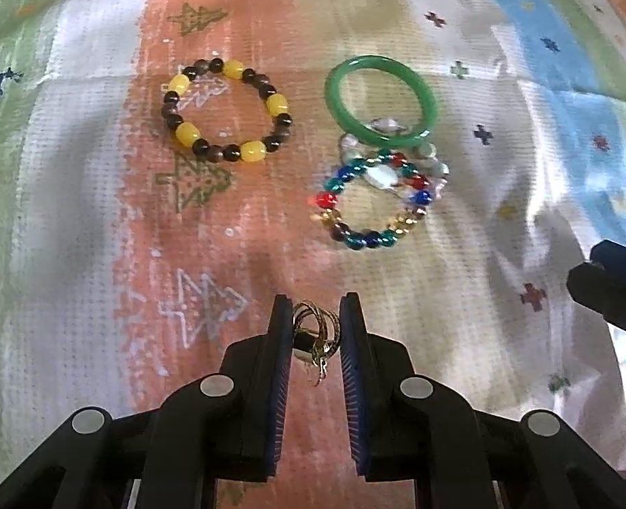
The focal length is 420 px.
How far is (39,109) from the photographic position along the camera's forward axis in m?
0.21

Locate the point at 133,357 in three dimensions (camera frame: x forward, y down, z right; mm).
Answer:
(180, 50, -84)

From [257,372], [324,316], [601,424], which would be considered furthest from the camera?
[601,424]

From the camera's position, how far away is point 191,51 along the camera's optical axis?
24.6 centimetres

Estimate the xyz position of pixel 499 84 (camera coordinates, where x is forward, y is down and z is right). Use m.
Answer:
(0.285, -0.130, 0.147)

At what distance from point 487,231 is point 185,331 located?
0.18 meters

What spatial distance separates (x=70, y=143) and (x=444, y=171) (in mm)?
227

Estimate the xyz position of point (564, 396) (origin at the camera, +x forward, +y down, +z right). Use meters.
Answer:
(0.210, 0.090, 0.151)

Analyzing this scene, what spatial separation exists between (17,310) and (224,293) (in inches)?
4.32

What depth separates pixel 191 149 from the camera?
223 millimetres

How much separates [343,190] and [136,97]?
0.14m

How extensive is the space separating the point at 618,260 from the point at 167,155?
0.23m

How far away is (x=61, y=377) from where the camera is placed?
16.7 cm

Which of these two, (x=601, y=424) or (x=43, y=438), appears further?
(x=601, y=424)

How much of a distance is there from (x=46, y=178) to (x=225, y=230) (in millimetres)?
109

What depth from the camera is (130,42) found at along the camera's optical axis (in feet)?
0.78

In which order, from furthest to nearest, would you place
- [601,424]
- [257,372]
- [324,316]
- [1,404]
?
[601,424], [1,404], [324,316], [257,372]

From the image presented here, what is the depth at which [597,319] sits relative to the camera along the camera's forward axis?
23.0cm

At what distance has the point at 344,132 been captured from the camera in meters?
0.25

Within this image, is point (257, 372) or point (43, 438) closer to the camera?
point (257, 372)

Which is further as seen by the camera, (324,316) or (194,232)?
(194,232)

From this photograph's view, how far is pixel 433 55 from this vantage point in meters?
0.28

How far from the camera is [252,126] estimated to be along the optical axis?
9.30 inches
